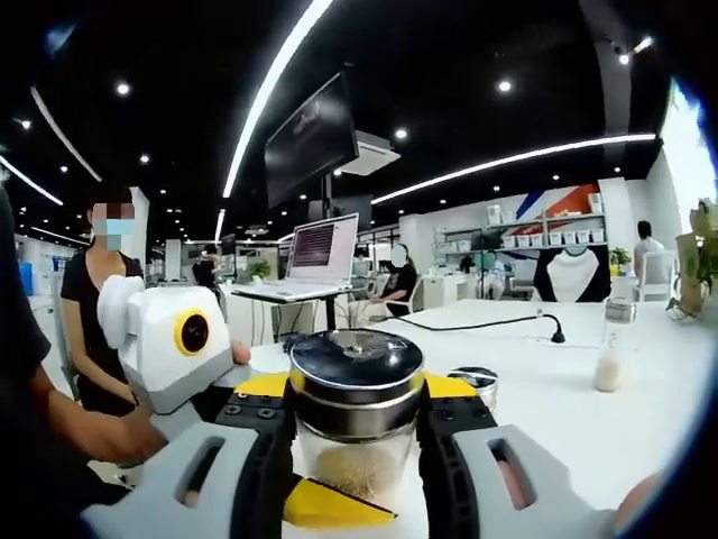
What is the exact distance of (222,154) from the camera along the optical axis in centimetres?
297.3

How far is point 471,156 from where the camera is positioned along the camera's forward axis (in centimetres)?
343.4

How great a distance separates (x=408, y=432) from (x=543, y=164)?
17.069ft

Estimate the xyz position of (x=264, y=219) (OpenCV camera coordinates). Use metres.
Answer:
(-2.244, -1.211, 5.341)

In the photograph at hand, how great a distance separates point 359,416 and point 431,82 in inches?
114.74

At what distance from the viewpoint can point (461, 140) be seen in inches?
119.65

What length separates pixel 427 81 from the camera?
6.236 ft

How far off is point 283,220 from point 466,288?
13.461ft

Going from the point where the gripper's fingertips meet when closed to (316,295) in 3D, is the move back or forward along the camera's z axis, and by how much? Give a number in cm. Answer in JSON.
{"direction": "forward", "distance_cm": 51.0}

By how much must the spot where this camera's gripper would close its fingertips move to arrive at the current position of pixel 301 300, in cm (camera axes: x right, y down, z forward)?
(-15.5, 2.4, 46.8)

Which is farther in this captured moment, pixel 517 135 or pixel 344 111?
pixel 517 135

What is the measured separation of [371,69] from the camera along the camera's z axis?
1.774 metres

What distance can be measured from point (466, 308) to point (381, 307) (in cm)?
144.3

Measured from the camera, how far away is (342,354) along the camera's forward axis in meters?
0.094

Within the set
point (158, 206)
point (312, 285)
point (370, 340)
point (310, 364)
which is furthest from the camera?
point (158, 206)

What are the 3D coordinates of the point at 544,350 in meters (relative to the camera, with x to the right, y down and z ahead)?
(0.373, 0.162, 0.340)

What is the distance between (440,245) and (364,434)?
5618 mm

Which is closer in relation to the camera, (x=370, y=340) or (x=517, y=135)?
(x=370, y=340)

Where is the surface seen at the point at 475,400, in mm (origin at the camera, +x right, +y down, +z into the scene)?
(45, 50, 73)

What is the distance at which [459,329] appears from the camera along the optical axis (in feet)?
1.937

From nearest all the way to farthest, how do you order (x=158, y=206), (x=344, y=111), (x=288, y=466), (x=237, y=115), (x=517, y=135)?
(x=288, y=466)
(x=344, y=111)
(x=237, y=115)
(x=517, y=135)
(x=158, y=206)

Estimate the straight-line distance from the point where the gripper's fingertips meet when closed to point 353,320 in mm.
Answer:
2262

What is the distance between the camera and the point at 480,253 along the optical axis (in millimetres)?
3443

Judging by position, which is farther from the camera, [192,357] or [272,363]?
[272,363]

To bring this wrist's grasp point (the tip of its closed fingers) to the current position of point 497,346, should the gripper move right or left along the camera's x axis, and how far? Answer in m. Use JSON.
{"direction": "right", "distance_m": 0.287}

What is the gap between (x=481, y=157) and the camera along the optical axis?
11.205 ft

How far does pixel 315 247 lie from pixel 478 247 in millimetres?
3434
